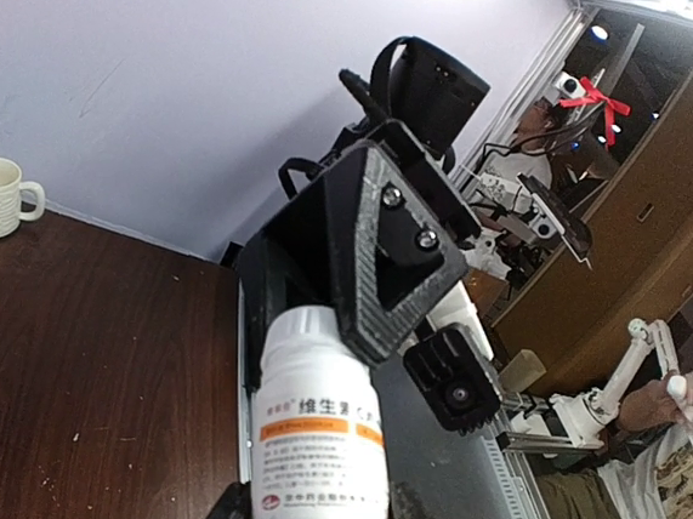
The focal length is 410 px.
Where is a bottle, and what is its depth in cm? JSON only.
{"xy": [319, 474], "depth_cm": 7.6}
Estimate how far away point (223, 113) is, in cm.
58.2
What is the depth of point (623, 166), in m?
2.26
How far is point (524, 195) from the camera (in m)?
0.72
